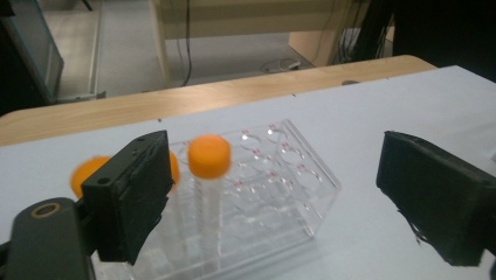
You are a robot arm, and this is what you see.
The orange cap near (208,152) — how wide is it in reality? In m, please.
0.019 m
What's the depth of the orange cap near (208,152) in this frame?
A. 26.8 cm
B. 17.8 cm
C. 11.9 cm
C
